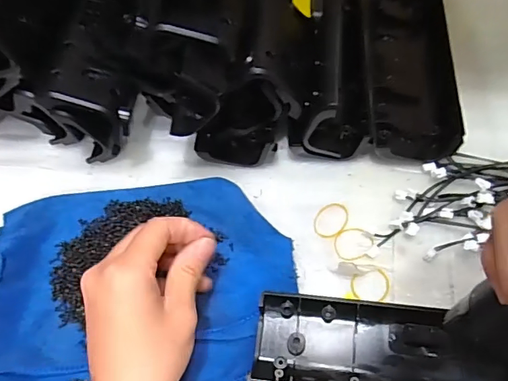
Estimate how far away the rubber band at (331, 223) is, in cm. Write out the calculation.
Endpoints: (331, 203), (331, 239)
Real size ≈ 3.0 cm
Size in pixels = 239 − 203 = 36 px
Focal length ≈ 470 px
Distance from the camera = focal length × real size / size in pixels = 470 × 3.0 / 36 = 39.2 cm
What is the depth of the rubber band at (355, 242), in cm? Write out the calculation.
Endpoints: (333, 246), (375, 246)
Real size ≈ 3.3 cm
Size in pixels = 375 − 333 = 42 px
Distance from the camera = focal length × real size / size in pixels = 470 × 3.3 / 42 = 36.9 cm
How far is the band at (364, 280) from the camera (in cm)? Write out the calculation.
Endpoints: (350, 285), (390, 285)
Real size ≈ 3.1 cm
Size in pixels = 390 − 350 = 40 px
Distance from the camera = focal length × real size / size in pixels = 470 × 3.1 / 40 = 36.4 cm
